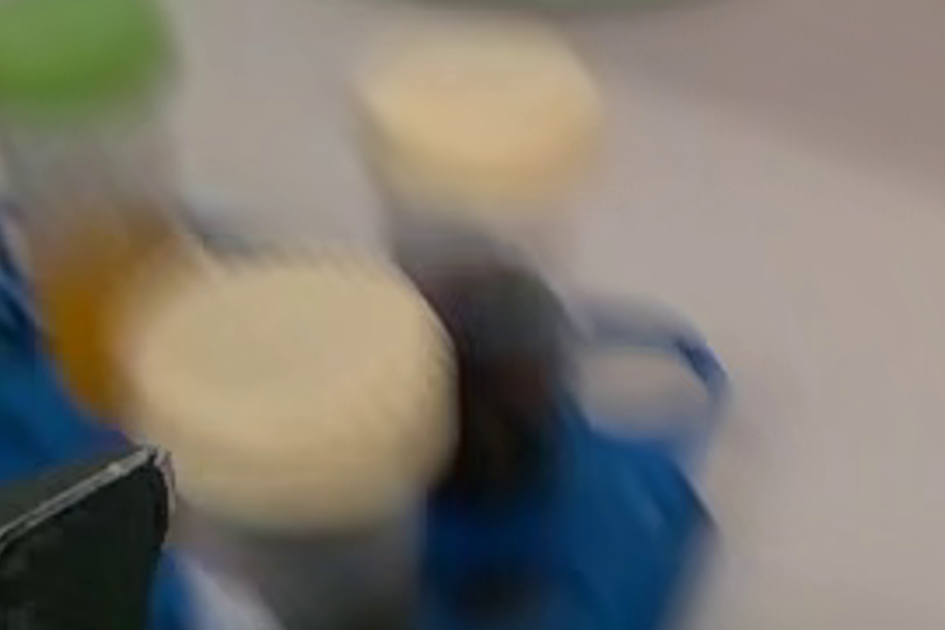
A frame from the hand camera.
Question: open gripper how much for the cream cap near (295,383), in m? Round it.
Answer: Approximately 0.03 metres

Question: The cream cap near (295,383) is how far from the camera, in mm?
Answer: Approximately 145 millimetres

